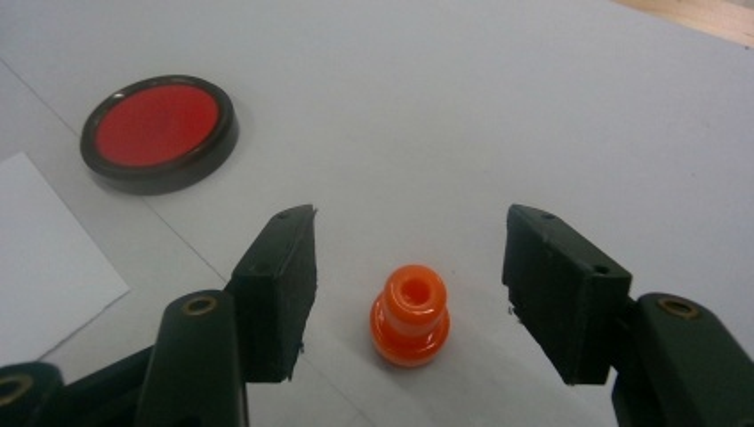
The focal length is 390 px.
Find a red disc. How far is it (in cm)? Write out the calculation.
Pixel: (160, 121)
Opposite edges: (94, 143), (217, 108)
Size in pixels = sqrt((217 - 94)^2 + (143 - 108)^2) = 128 px
Actual size: about 5.6 cm
Distance from the camera = focal length * actual size / size in pixels = 390 * 5.6 / 128 = 17.1 cm
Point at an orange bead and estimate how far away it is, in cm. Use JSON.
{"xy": [409, 321], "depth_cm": 10.5}
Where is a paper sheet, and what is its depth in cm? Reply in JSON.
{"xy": [61, 281], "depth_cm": 14.7}
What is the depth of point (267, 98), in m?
0.206
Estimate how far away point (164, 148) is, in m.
0.169
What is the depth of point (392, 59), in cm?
22.4
